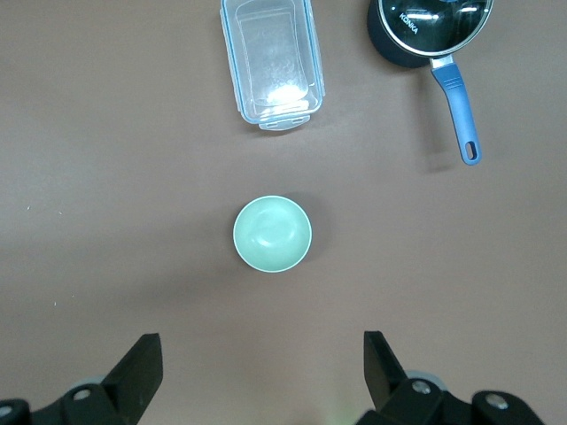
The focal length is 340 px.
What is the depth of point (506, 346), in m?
0.665
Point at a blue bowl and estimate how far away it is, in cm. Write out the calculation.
Location: (272, 226)
Endpoints: (233, 234), (311, 234)
Apparent span = 311 - 233 = 78 px
Actual span ≈ 13.8 cm
Depth = focal length · actual span / apparent span = 340 · 13.8 / 78 = 60.2 cm
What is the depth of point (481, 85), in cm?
59.6
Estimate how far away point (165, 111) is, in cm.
60.0
